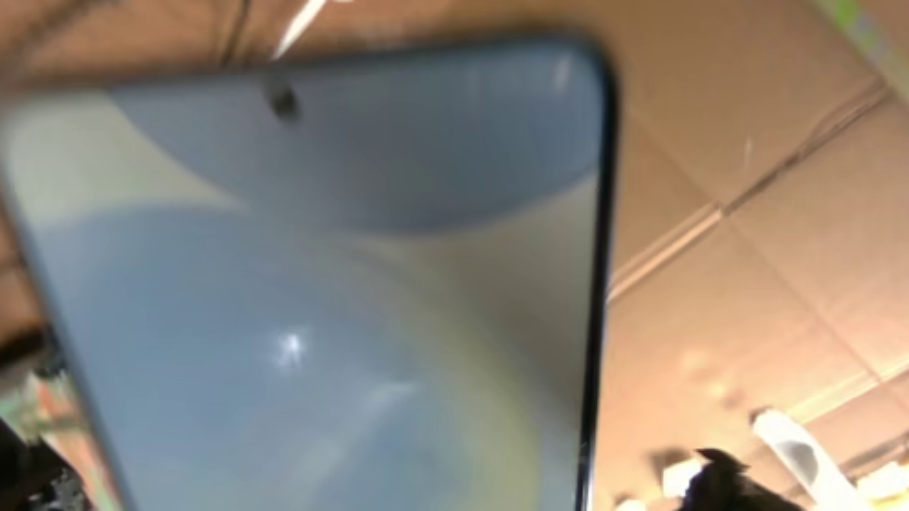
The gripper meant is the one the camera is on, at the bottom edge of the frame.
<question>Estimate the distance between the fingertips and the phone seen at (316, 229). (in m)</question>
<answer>approx. 0.046 metres</answer>
